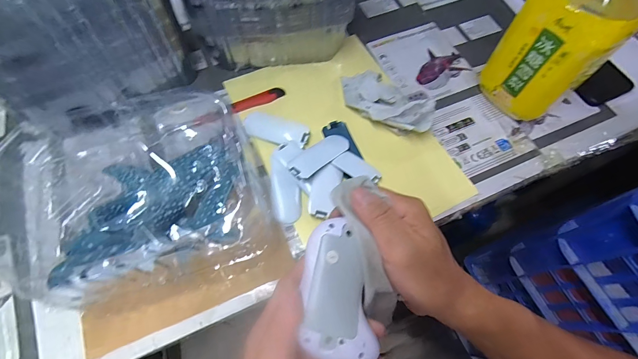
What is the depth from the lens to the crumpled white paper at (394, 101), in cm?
39.6
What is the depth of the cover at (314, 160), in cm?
37.0
